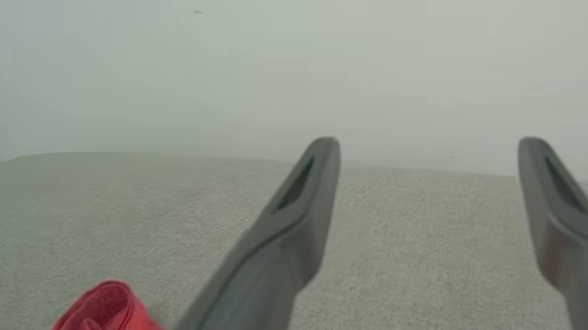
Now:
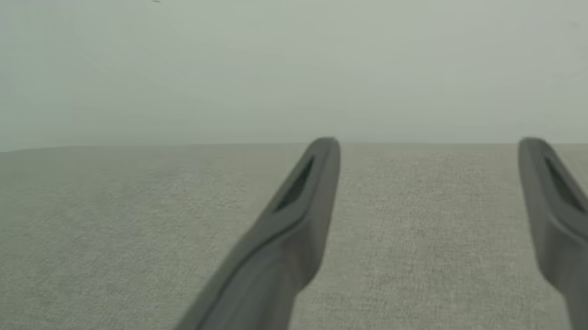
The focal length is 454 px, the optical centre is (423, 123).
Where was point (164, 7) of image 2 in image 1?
[205, 20]
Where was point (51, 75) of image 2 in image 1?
[95, 80]
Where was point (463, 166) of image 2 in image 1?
[496, 205]
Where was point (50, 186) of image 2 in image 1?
[83, 198]
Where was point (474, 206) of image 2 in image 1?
[506, 255]
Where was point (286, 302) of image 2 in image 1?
on the gripper
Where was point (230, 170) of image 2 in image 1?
[257, 193]
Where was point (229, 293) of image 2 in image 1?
on the gripper
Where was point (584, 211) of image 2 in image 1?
on the gripper
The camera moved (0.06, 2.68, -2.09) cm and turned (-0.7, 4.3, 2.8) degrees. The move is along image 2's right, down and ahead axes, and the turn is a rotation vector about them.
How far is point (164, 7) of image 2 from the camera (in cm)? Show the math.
Match in image 1: (205, 20)
Lens distortion: small
Corrected for the turn = (205, 20) rotated by (0.7, -4.3, -2.8) degrees = (156, 22)
Disparity in y = 22 - 7 = 15 px
Pixels from centre = 22 - 123 = -101 px
Depth = (focal length * move down - pixels from centre * move ahead) / disparity = (454 * 2.68 - (-101) * (-2.09)) / 15 = (1216.72 - 211.09) / 15 = 1005.63 / 15 = 67.0 cm
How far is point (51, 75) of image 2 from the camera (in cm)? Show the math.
Match in image 1: (95, 80)
Lens distortion: too large to triangulate
Depth by eye ≈ 76.4 cm
